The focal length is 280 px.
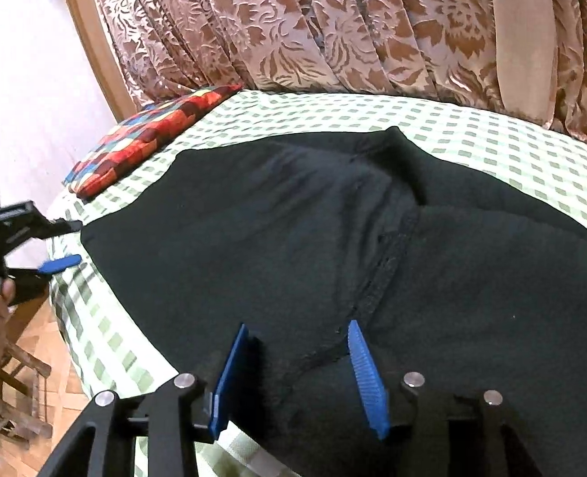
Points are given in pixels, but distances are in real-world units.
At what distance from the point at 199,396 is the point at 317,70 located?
1.802 ft

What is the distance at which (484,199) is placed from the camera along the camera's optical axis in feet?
0.472

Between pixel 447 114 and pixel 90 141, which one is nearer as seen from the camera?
pixel 447 114

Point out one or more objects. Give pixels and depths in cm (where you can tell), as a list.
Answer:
- multicoloured patchwork cushion (148, 136): 46.5 cm
- green-and-white checked sheet (521, 140)
- brown floral curtain (341, 27): 35.6 cm

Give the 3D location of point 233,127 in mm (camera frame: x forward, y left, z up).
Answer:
(466, 108, 203)

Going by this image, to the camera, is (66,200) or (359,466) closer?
(359,466)

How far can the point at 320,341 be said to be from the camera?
127mm

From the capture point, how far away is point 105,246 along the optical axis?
0.790ft

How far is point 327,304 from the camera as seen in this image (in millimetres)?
141

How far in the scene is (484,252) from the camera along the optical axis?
123 millimetres

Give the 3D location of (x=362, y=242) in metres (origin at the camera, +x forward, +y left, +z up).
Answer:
(0.163, -0.042, -0.002)

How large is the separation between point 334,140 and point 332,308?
171mm

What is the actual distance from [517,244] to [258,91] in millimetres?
638

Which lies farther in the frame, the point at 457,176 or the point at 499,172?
the point at 499,172

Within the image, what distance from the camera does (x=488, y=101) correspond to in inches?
12.87

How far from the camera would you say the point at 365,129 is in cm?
31.4

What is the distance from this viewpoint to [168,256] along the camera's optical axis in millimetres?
203

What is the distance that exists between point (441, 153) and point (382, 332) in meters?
0.213
